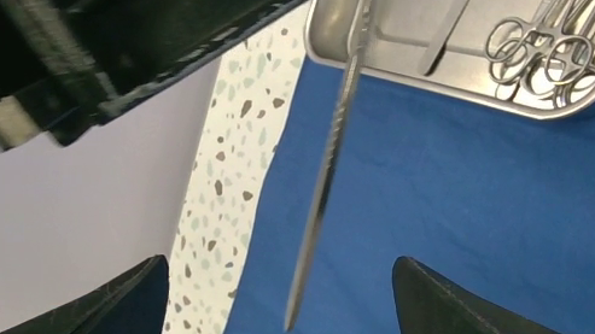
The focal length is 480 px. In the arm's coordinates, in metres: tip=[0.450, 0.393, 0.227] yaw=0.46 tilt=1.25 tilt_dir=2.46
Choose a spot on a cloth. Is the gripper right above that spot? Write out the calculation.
Cloth: pixel (538, 215)
Going straight down, the gripper lands at: (549, 277)
Offset right in the image ≈ -0.003 m
Offset up in the image ≈ 0.037 m
Image right, in the arm's axes = (cos(yaw), sin(yaw)) = (cos(0.46), sin(0.46)) = (0.896, 0.444)
Image up, in the arm's axes = (-sin(yaw), cos(yaw)) = (-0.444, 0.896)
Move = offset right * image right + offset up * image up = -0.003 * (0.896, 0.444) + 0.037 * (-0.444, 0.896) = (-0.019, 0.032) m
Goal = tip + move = (0.450, 0.393) + (-0.019, 0.032) = (0.431, 0.425) m
Distance to move = sqrt((-0.019)^2 + 0.032^2) = 0.037 m
Lined up (within 0.02 m)? 0.037 >= 0.02, so no
